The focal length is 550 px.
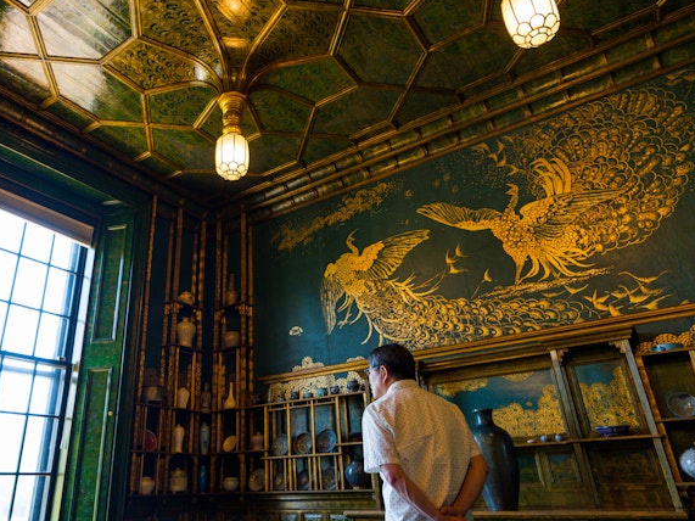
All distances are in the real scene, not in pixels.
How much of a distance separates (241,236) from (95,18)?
320cm

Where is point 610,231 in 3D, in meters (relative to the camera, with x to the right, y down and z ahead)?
(2.13, -0.25, 4.85)

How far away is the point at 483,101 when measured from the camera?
5562 mm

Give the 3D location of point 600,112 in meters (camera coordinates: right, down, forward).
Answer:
(2.24, -1.34, 5.22)

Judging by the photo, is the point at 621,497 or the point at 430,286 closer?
the point at 621,497

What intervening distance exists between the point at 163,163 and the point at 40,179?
134 centimetres

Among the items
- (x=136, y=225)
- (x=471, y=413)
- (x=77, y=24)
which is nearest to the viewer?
(x=77, y=24)

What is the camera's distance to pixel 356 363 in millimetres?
5524

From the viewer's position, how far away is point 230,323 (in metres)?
6.44

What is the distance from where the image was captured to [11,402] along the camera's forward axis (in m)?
4.66

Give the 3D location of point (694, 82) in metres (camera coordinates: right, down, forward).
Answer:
(2.86, -1.51, 4.95)

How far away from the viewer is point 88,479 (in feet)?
15.9

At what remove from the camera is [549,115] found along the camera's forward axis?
5.41 m

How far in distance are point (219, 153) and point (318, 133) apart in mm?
2126

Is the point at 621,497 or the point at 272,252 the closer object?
the point at 621,497

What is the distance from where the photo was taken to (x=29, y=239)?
5.21 meters

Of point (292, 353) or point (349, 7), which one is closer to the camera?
point (349, 7)

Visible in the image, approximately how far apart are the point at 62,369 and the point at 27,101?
8.80 feet

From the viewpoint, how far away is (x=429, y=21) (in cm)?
457

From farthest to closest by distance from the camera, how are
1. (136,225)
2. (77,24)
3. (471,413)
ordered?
(136,225)
(471,413)
(77,24)

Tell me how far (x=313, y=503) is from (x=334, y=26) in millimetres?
4263

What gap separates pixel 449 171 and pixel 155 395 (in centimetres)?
376

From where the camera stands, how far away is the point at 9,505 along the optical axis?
14.6 feet
